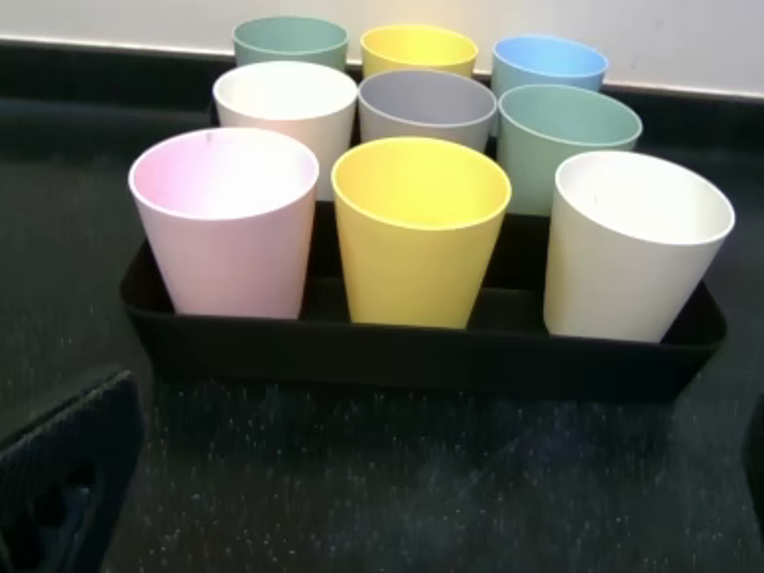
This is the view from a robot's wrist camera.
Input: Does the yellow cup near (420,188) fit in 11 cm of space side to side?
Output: Yes.
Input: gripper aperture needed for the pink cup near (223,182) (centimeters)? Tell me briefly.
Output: To grasp the pink cup near (223,182), the gripper must open about 6.8 cm.
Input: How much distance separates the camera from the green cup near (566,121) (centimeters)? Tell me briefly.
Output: The camera sees the green cup near (566,121) at a depth of 40.6 cm.
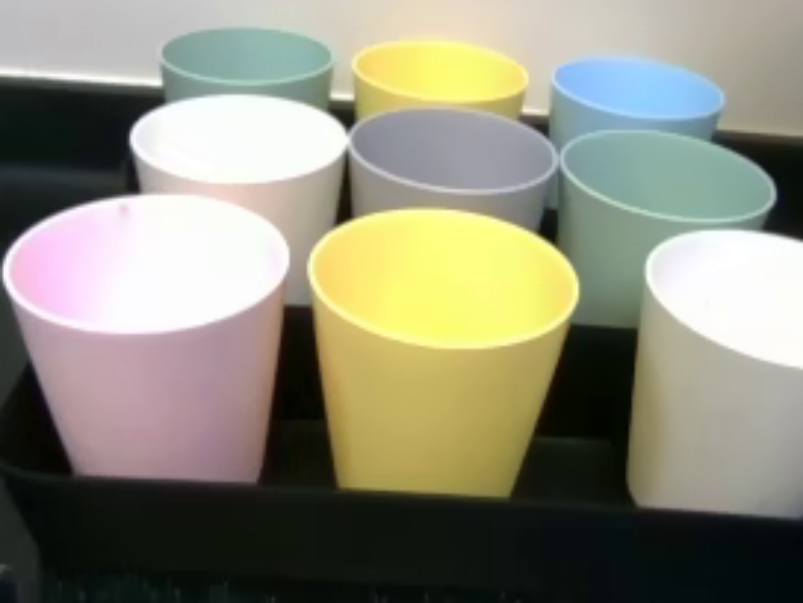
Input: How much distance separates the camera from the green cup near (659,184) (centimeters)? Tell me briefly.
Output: The camera sees the green cup near (659,184) at a depth of 40.5 cm.
